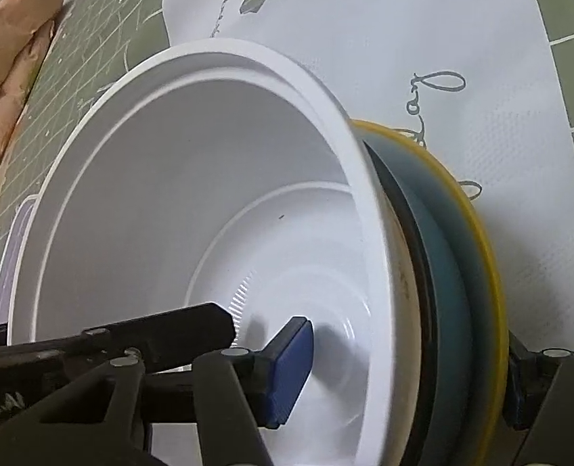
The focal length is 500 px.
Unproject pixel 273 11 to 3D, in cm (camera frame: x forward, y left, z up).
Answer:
(32.3, 1.4, 15.0)

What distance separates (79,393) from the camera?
0.262 feet

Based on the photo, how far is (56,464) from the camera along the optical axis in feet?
0.19

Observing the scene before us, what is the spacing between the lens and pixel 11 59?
86.0 centimetres

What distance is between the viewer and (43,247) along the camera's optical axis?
0.15m

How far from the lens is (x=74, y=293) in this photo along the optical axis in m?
0.15

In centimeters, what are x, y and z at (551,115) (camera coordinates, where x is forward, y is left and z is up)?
(16.8, -9.9, 4.5)

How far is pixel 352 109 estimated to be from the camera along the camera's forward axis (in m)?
0.24

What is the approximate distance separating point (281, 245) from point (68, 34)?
85.5 cm

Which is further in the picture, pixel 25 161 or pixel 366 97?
pixel 25 161

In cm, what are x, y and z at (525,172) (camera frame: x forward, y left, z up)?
(17.0, -8.7, 2.2)

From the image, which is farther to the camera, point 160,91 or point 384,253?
point 160,91

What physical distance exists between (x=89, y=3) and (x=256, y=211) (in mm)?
841

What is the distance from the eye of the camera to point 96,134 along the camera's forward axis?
0.457ft

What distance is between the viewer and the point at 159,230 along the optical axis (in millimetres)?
160

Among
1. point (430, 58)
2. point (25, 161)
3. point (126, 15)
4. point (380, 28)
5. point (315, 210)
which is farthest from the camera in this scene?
point (25, 161)

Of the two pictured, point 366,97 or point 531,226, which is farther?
point 366,97

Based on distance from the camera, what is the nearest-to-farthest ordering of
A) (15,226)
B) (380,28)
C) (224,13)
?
(380,28)
(224,13)
(15,226)

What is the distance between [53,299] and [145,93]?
73mm

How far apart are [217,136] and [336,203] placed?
3.9cm

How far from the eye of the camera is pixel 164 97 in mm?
130

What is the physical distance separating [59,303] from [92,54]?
556mm

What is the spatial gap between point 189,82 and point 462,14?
15.2 cm
